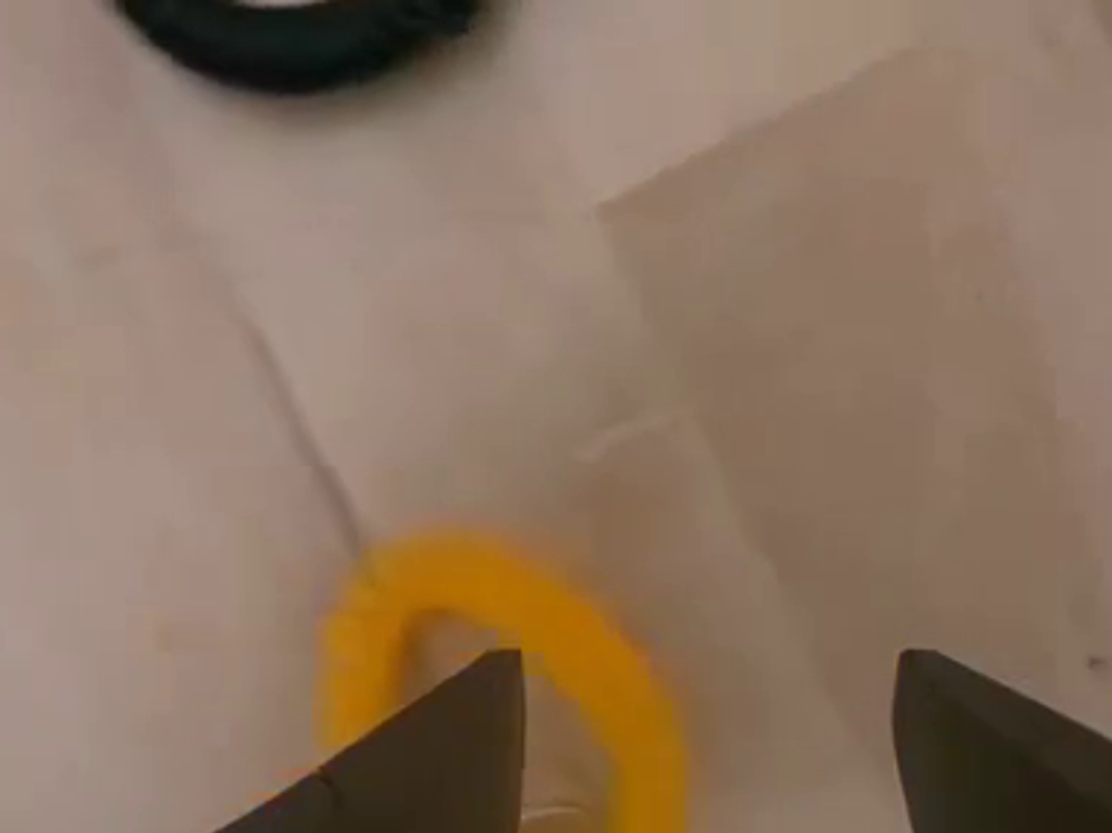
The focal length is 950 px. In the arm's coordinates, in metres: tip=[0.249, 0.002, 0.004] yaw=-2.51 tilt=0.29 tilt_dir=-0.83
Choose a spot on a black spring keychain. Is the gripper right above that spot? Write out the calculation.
Black spring keychain: at (324, 45)
Going straight down, the gripper lands at: (710, 649)
Offset right in the picture ~ -0.050 m
Offset up in the picture ~ 0.080 m
Picture right, in the arm's axes = (cos(yaw), sin(yaw)) = (cos(-2.51), sin(-2.51)) = (-0.807, -0.590)
Picture up, in the arm's axes = (-sin(yaw), cos(yaw)) = (0.590, -0.807)
Move = offset right * picture right + offset up * picture up = -0.050 * (-0.807, -0.590) + 0.080 * (0.590, -0.807) = (0.088, -0.035) m
New position = tip + move = (0.249, 0.002) + (0.088, -0.035) = (0.337, -0.033) m
Length of the move = sqrt(0.088**2 + (-0.035)**2) = 0.095 m
Lined up (within 0.02 m)? 0.095 >= 0.02, so no
